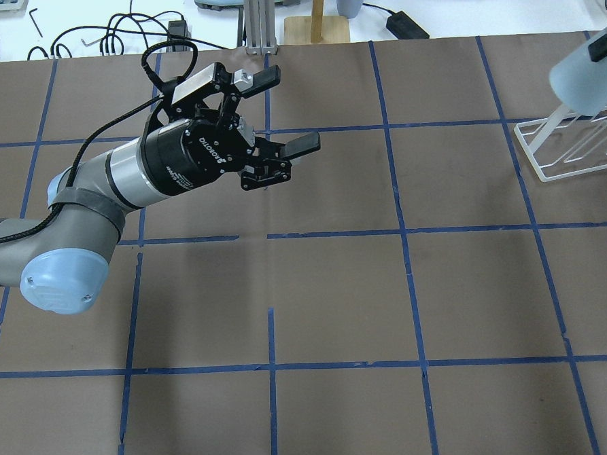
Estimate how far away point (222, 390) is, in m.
0.775
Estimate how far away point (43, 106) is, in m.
1.044
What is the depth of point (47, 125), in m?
1.026
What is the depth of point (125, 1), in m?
1.289
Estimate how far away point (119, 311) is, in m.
0.839
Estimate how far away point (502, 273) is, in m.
0.830
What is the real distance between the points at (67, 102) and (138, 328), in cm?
54.8
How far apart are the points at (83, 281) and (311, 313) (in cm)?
44.5
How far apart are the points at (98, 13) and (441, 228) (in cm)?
104.3
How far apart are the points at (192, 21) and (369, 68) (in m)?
0.496
